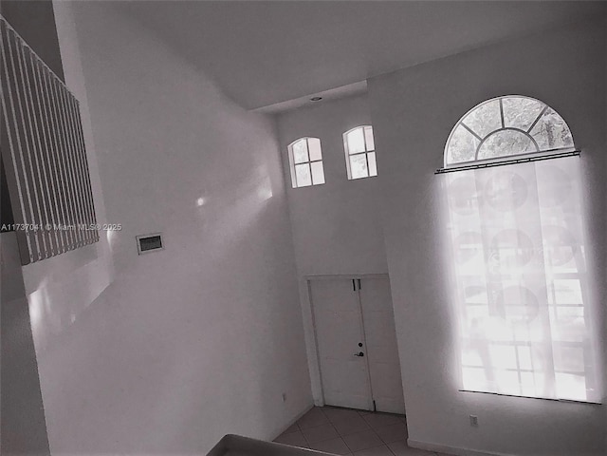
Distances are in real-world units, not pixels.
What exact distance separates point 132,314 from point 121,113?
6.06 ft

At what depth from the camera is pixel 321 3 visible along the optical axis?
4156 mm

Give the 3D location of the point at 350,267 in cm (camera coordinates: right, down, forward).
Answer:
(63, 53, 634)

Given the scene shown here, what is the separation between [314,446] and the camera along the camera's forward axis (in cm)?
562

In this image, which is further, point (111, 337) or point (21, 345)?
point (111, 337)

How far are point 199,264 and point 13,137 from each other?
124 inches

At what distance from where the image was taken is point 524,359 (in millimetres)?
4766

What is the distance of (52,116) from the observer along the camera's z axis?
217cm

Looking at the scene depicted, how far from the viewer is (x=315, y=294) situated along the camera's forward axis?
6.76 metres

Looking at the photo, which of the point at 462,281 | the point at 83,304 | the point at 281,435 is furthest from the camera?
the point at 281,435

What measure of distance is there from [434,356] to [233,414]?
2.34 metres

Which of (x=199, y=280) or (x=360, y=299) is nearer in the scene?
(x=199, y=280)

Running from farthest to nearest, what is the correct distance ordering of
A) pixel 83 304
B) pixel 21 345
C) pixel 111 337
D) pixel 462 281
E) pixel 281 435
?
pixel 281 435, pixel 462 281, pixel 111 337, pixel 83 304, pixel 21 345

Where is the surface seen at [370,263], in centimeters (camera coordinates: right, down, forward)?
(88, 47, 620)

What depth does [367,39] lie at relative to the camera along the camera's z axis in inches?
180

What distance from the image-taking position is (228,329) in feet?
17.7

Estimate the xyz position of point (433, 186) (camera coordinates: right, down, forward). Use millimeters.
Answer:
(1377, -436, 4996)

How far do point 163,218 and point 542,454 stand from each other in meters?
4.48

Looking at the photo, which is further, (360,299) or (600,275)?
(360,299)

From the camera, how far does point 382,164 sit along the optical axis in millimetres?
5258

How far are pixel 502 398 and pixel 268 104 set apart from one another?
423 centimetres

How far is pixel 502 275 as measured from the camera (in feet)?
15.7

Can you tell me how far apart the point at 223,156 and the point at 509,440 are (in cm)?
438
